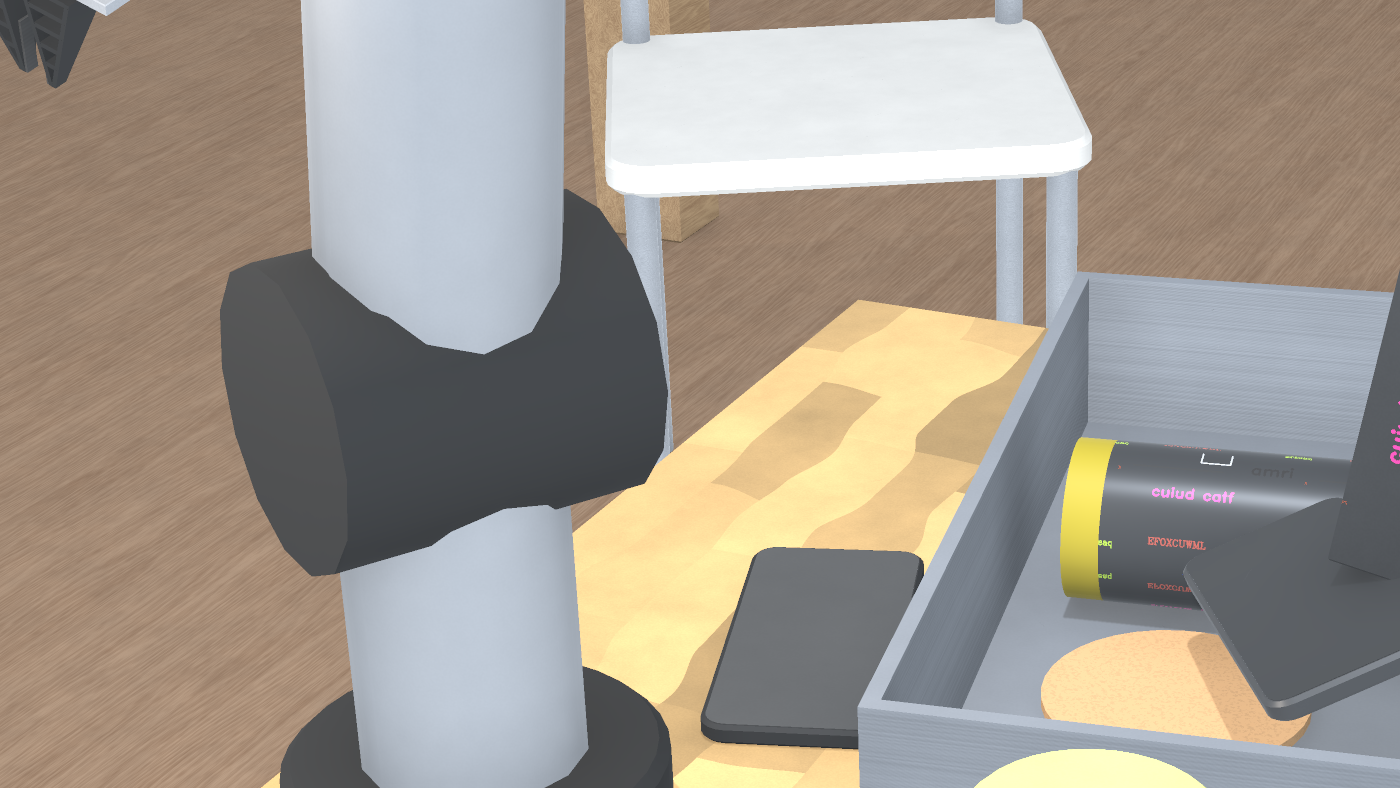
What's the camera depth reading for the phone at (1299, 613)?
98 centimetres
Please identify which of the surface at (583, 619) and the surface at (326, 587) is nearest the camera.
the surface at (583, 619)
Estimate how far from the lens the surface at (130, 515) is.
292 centimetres
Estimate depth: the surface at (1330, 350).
123 centimetres
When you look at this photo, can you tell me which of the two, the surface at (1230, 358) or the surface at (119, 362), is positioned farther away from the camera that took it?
the surface at (119, 362)
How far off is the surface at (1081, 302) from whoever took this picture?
124 centimetres
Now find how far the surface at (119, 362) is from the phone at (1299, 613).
250 centimetres
